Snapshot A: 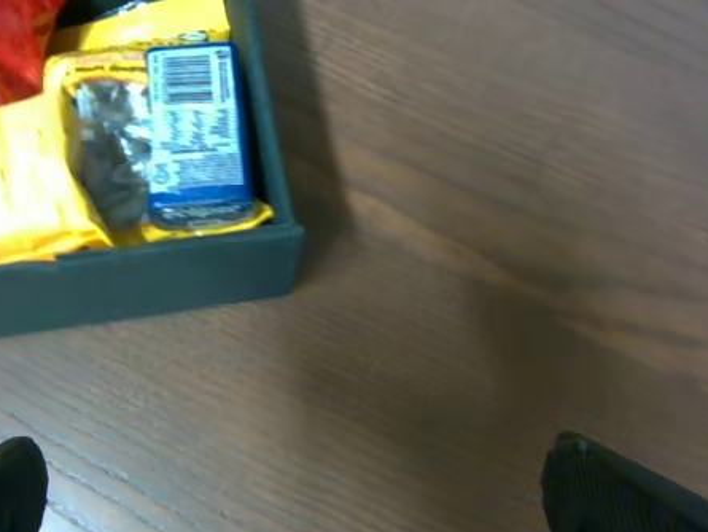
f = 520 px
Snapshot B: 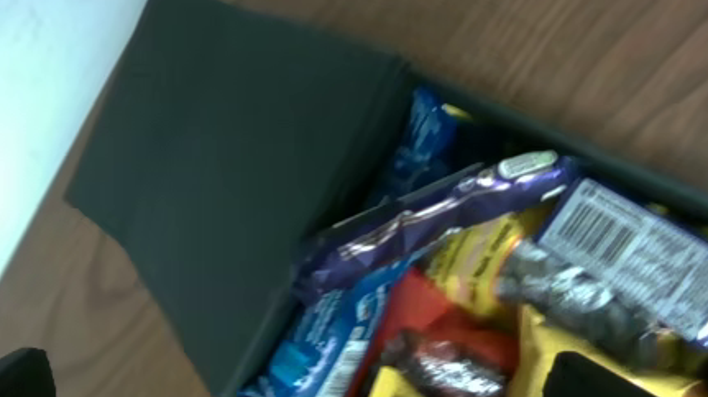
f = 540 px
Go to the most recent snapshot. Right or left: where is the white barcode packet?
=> Right.
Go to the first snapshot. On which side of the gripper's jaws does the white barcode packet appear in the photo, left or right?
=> Left.
